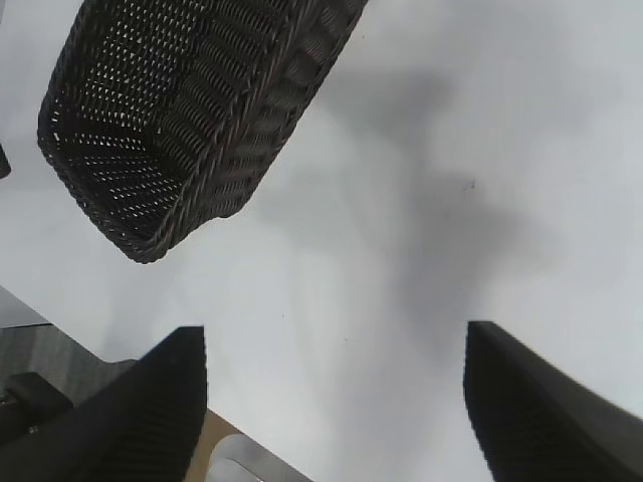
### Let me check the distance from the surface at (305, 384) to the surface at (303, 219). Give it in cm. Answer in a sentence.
Measured in 3D, the distance from the surface at (305, 384) to the surface at (303, 219) is 12.2 cm.

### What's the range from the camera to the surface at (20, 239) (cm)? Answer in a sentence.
In this image, the depth of the surface at (20, 239) is roughly 55.6 cm.

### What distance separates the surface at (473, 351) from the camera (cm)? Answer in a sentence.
The camera is separated from the surface at (473, 351) by 11.4 cm.

